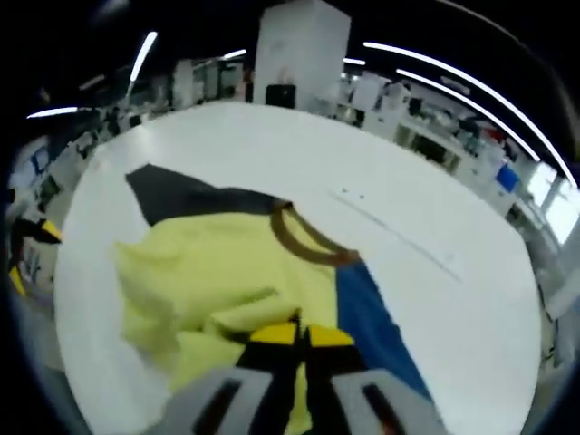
camera to the brown collar distance pls
Report lengths in m.
0.25
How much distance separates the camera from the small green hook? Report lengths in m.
no small green hook in view
